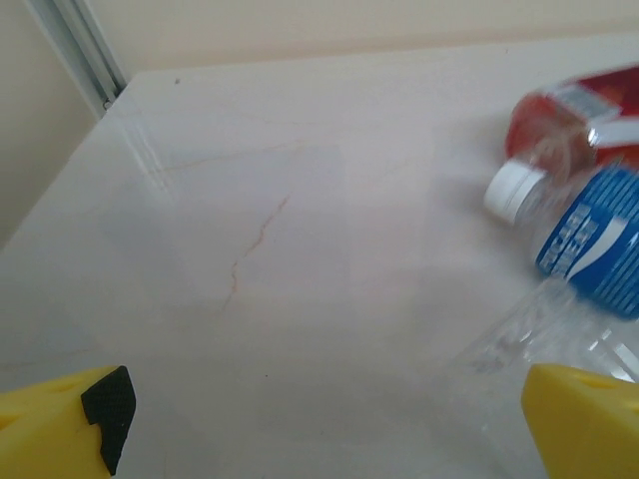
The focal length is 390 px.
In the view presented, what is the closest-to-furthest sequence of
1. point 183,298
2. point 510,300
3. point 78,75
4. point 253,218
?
point 510,300 → point 183,298 → point 253,218 → point 78,75

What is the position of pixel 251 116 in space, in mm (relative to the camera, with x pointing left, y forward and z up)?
(63, 360, 113)

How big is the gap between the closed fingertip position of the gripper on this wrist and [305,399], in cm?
10.4

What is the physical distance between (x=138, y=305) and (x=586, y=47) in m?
0.448

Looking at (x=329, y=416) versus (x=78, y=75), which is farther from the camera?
(x=78, y=75)

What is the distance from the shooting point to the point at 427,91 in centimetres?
35.3

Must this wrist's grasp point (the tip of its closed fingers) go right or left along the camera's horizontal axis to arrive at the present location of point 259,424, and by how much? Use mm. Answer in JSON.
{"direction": "left", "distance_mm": 30}

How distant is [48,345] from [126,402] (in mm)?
174

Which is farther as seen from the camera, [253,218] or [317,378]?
[253,218]

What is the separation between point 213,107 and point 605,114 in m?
0.314

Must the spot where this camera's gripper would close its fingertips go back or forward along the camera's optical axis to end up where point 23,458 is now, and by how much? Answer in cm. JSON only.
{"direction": "back", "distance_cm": 3.1}

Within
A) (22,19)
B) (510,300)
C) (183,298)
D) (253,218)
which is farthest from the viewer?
(22,19)

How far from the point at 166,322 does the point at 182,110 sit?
0.787 feet

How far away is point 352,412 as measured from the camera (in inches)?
7.14

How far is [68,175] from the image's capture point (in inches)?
13.12

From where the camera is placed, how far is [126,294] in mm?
242

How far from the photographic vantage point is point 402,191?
27.2cm

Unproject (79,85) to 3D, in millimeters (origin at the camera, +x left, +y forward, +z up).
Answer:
(270, 436, 173)

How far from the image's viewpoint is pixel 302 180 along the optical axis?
0.293m

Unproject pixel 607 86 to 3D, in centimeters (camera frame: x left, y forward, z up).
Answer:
(-15.9, 21.5, 8.5)

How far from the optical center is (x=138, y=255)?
26.3cm

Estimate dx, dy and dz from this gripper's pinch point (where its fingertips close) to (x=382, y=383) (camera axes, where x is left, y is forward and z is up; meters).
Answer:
(-0.029, 0.095, -0.035)

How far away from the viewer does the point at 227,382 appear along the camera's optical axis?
198 millimetres

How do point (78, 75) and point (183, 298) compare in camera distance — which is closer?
point (183, 298)

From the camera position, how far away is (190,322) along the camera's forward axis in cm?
22.4

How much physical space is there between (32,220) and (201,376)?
0.207 m

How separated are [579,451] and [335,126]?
0.295m
